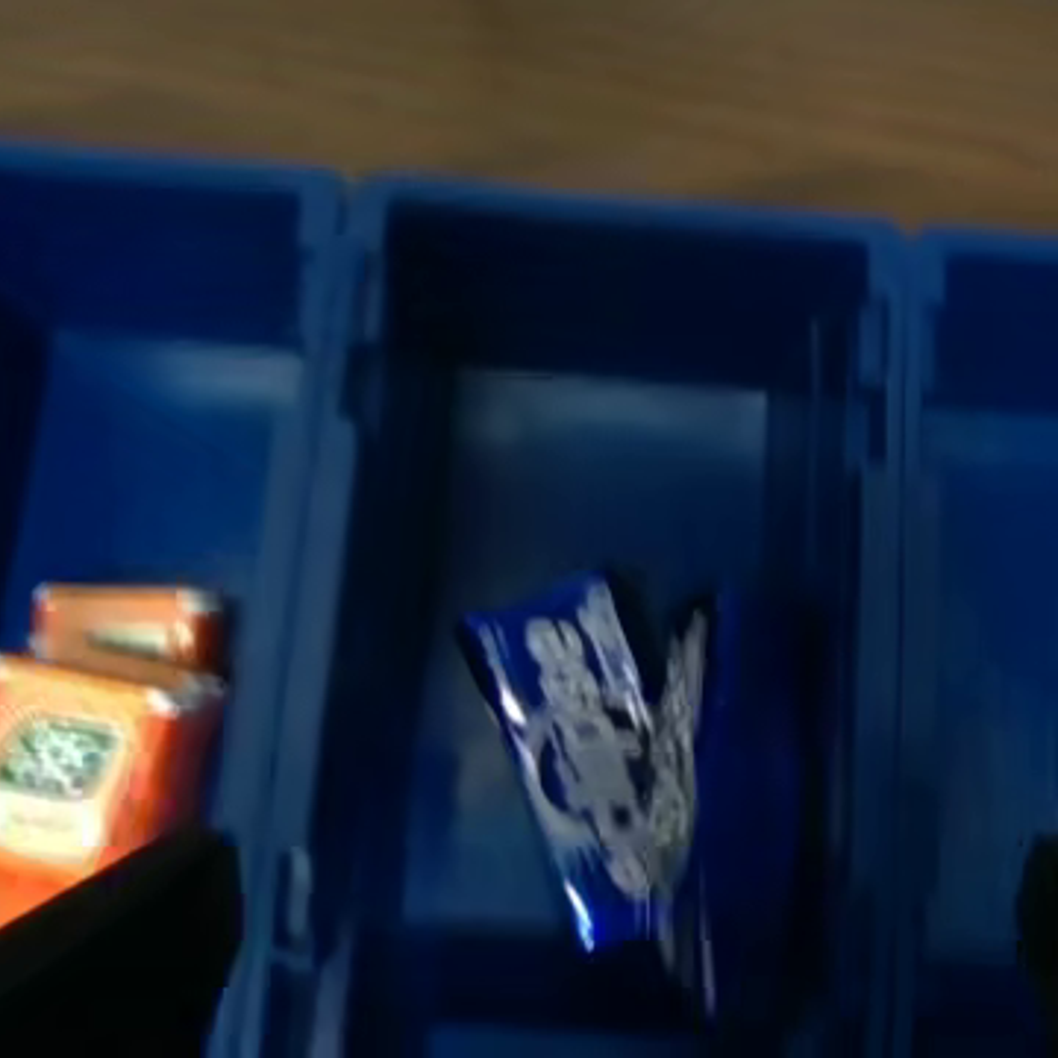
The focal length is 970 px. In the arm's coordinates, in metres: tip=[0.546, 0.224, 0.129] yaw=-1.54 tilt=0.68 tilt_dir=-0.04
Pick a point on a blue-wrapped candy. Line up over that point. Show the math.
Blue-wrapped candy: at (598, 747)
Where the gripper would land: (618, 770)
Gap right in the image ≈ -0.004 m
Gap up in the image ≈ 0.004 m
Image right, in the arm's axes = (cos(yaw), sin(yaw)) = (cos(-1.54), sin(-1.54)) = (0.031, -1.000)
Image up, in the arm's axes = (-sin(yaw), cos(yaw)) = (1.000, 0.031)
Move = gap right * image right + gap up * image up = -0.004 * (0.031, -1.000) + 0.004 * (1.000, 0.031) = (0.004, 0.004) m
New position = tip + move = (0.546, 0.224) + (0.004, 0.004) = (0.550, 0.228) m
Length of the move = sqrt(0.004^2 + 0.004^2) = 0.006 m
Lined up before moving (within 0.02 m)? 0.006 < 0.02, so yes
